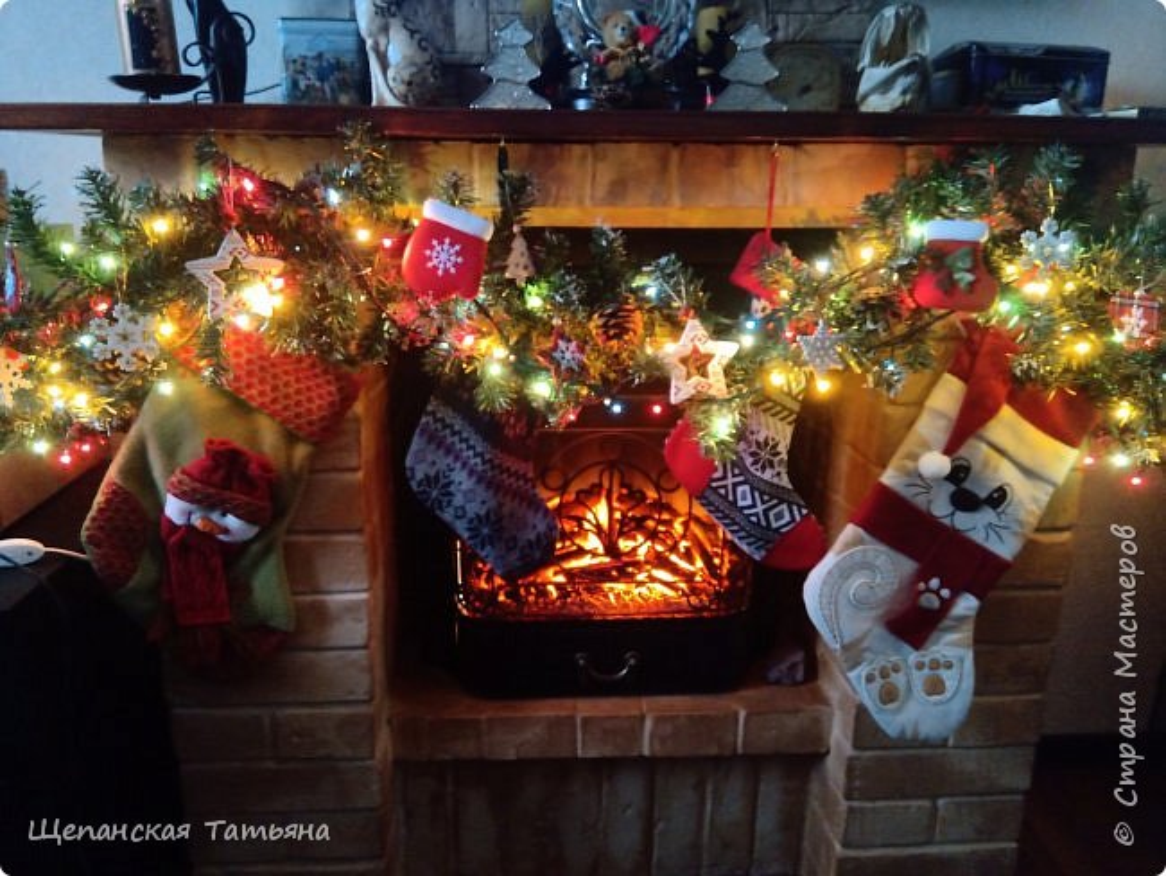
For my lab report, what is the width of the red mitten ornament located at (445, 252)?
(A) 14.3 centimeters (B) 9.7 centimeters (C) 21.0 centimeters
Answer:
(B) 9.7 centimeters
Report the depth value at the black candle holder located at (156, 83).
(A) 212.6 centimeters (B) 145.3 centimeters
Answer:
(B) 145.3 centimeters
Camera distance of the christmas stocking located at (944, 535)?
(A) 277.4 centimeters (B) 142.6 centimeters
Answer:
(B) 142.6 centimeters
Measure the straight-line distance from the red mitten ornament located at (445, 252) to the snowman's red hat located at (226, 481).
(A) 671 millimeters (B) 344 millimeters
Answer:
(B) 344 millimeters
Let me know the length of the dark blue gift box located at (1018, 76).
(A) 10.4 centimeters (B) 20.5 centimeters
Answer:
(B) 20.5 centimeters
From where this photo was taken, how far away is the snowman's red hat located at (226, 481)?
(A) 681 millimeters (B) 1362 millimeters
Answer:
(B) 1362 millimeters
